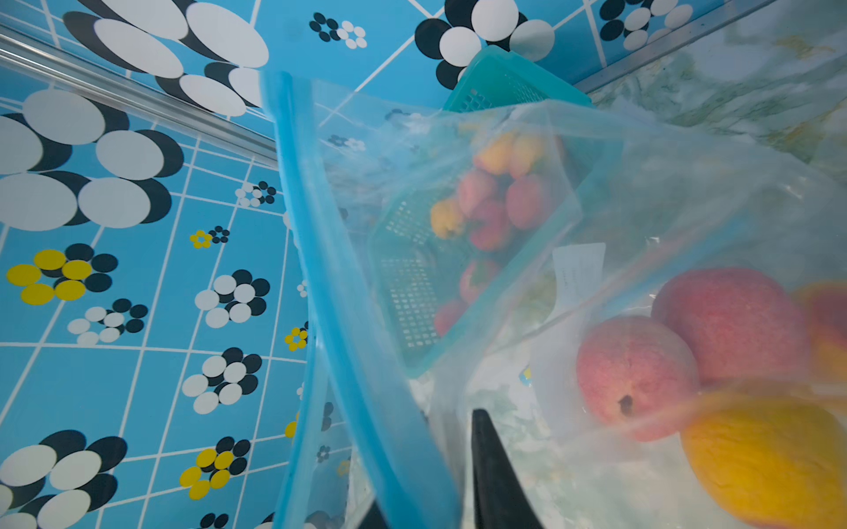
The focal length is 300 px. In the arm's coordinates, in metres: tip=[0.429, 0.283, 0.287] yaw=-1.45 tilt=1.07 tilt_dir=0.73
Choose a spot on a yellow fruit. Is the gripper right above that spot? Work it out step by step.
Yellow fruit: pixel (766, 448)
Spot straight below the gripper: (455, 425)
Offset right in the picture ≈ 0.067 m
Offset up in the picture ≈ -0.019 m
Picture right, in the arm's axes = (cos(yaw), sin(yaw)) = (cos(-1.45), sin(-1.45)) = (0.121, -0.993)
Picture up, in the arm's axes = (-sin(yaw), cos(yaw)) = (0.993, 0.121)
Move = offset right × picture right + offset up × picture up = 0.067 × (0.121, -0.993) + (-0.019) × (0.993, 0.121) = (-0.011, -0.069) m
Target = tip + move = (0.429, 0.283) + (-0.011, -0.069) = (0.418, 0.214) m
Distance to move = √((-0.011)² + (-0.069)²) = 0.070 m
Lined up (within 0.02 m)? 0.070 ≥ 0.02, so no
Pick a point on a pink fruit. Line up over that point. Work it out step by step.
Pink fruit: pixel (636, 366)
Spot straight below the gripper: (455, 425)
Offset right in the picture ≈ 0.014 m
Offset up in the picture ≈ 0.021 m
Picture right, in the arm's axes = (cos(yaw), sin(yaw)) = (cos(-1.45), sin(-1.45)) = (0.121, -0.993)
Picture up, in the arm's axes = (-sin(yaw), cos(yaw)) = (0.993, 0.121)
Move = offset right × picture right + offset up × picture up = 0.014 × (0.121, -0.993) + 0.021 × (0.993, 0.121) = (0.023, -0.011) m
Target = tip + move = (0.429, 0.283) + (0.023, -0.011) = (0.452, 0.272) m
Distance to move = √(0.023² + (-0.011)²) = 0.025 m
Lined up to begin with (within 0.02 m)? 0.025 ≥ 0.02, so no
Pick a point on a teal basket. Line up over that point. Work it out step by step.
Teal basket: pixel (495, 78)
Spot straight below the gripper: (455, 425)
Offset right in the picture ≈ -0.091 m (measured in the arm's xy plane; from this camera angle, the point appears right of the landing spot)
Offset up in the picture ≈ 0.365 m
Picture right, in the arm's axes = (cos(yaw), sin(yaw)) = (cos(-1.45), sin(-1.45)) = (0.121, -0.993)
Picture up, in the arm's axes = (-sin(yaw), cos(yaw)) = (0.993, 0.121)
Move = offset right × picture right + offset up × picture up = -0.091 × (0.121, -0.993) + 0.365 × (0.993, 0.121) = (0.351, 0.135) m
Target = tip + move = (0.429, 0.283) + (0.351, 0.135) = (0.780, 0.418) m
Distance to move = √(0.351² + 0.135²) = 0.376 m
Lined up to begin with (within 0.02 m)? 0.376 ≥ 0.02, so no
